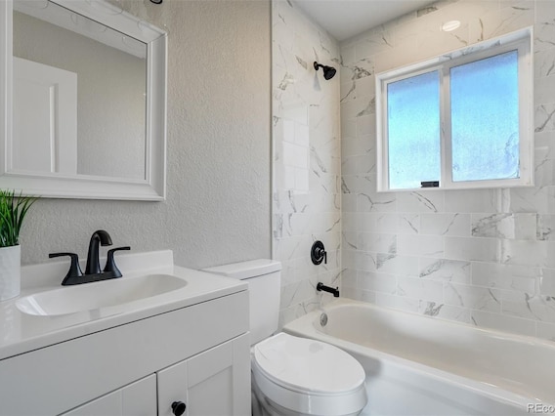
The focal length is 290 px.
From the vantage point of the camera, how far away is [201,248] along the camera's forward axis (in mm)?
1479

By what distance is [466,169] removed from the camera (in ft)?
6.65

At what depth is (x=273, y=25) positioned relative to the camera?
1892mm

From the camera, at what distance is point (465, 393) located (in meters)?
1.25

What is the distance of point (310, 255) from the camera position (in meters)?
2.17

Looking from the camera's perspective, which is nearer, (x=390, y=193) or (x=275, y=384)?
(x=275, y=384)

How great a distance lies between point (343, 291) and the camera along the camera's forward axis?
2.51m

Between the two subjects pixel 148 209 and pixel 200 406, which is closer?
pixel 200 406

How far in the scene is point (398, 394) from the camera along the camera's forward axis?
1.43 meters

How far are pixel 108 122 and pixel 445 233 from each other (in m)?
2.09

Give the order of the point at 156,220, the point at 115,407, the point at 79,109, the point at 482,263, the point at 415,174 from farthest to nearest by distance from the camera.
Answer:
the point at 415,174
the point at 482,263
the point at 156,220
the point at 79,109
the point at 115,407

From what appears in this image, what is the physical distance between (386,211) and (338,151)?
2.12ft

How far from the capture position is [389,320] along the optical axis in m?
2.19

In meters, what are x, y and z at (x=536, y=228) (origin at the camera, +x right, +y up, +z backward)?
(1.52, -0.12, -1.71)

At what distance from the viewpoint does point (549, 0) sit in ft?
5.46

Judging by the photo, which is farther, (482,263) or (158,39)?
(482,263)

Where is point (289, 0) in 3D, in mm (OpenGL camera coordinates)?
(85, 1441, -2033)

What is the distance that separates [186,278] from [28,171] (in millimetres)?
629

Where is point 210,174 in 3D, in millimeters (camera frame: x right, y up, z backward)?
(-347, 175, -1518)

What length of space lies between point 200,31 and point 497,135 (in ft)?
6.31

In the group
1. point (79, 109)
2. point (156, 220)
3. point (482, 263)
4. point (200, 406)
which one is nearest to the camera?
point (200, 406)

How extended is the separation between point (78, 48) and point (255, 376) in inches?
60.5

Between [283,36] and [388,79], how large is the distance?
3.04 ft
